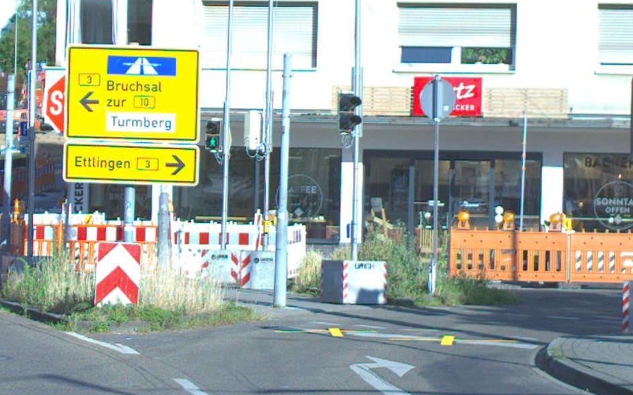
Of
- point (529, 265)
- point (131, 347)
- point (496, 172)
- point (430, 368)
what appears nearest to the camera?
point (430, 368)

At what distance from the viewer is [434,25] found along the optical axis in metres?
49.2

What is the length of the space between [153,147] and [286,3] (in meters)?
20.9

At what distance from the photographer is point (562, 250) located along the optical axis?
4245 cm

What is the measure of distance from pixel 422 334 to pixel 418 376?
6.00m

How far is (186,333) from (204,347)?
239 cm

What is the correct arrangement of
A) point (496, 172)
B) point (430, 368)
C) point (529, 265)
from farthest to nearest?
point (496, 172) > point (529, 265) > point (430, 368)

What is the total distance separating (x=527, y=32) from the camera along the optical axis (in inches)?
1925

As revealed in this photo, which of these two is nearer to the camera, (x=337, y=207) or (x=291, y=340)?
(x=291, y=340)

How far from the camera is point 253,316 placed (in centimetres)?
2851

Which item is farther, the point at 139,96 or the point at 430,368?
the point at 139,96

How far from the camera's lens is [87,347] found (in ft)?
75.8

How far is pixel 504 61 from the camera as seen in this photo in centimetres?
4914

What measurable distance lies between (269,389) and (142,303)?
304 inches

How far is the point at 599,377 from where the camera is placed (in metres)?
20.2

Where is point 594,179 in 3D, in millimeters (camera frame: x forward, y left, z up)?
(52973, -6336, 419)

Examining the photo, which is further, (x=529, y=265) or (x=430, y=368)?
(x=529, y=265)

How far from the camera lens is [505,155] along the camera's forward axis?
48.8m

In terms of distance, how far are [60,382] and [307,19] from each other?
30807 mm

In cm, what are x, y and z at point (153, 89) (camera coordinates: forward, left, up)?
(2911, 206, 136)

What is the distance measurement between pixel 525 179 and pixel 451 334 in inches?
1055

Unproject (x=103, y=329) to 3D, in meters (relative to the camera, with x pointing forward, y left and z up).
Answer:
(26.01, 2.41, -1.49)

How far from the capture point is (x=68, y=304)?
2865cm
